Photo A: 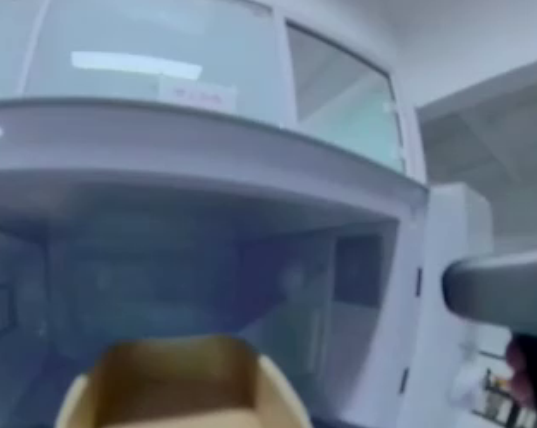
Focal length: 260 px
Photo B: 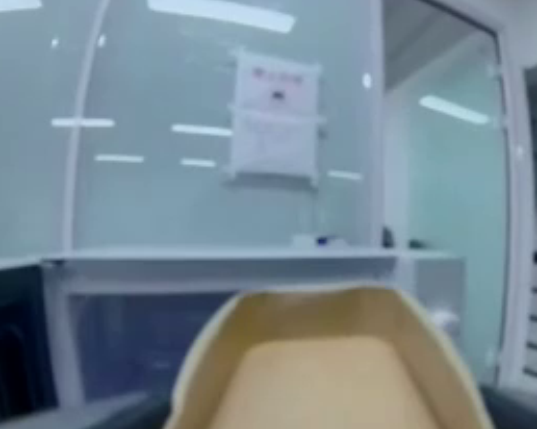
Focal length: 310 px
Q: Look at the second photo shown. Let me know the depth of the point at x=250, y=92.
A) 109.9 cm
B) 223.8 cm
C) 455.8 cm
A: A) 109.9 cm
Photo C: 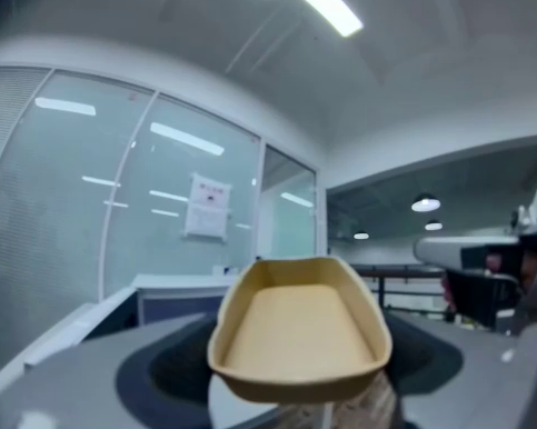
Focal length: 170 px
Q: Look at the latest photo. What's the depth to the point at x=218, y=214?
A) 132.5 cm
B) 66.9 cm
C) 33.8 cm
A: A) 132.5 cm
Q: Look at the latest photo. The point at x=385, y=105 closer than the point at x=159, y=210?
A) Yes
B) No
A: B) No
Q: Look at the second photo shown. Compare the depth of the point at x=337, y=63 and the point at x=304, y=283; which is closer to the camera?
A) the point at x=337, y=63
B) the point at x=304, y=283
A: B) the point at x=304, y=283
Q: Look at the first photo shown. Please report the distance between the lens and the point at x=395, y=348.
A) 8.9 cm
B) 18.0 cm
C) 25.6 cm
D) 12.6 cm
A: B) 18.0 cm
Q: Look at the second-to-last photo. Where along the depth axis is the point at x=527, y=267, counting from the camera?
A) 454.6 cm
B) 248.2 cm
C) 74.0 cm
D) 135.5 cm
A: D) 135.5 cm
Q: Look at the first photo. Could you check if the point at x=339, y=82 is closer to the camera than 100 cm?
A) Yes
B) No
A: B) No
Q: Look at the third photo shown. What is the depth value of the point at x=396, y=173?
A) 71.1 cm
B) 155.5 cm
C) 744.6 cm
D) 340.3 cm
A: B) 155.5 cm
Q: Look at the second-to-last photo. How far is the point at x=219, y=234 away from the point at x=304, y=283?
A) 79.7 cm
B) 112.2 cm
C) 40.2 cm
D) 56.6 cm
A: A) 79.7 cm
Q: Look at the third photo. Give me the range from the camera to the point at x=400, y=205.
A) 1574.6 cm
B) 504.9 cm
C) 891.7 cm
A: B) 504.9 cm
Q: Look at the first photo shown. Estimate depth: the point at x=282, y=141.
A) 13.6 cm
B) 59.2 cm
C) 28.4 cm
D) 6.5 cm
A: A) 13.6 cm
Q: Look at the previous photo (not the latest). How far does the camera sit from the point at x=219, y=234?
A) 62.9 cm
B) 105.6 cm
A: B) 105.6 cm
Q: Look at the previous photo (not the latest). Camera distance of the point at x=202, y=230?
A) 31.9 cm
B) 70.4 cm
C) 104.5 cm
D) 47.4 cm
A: C) 104.5 cm
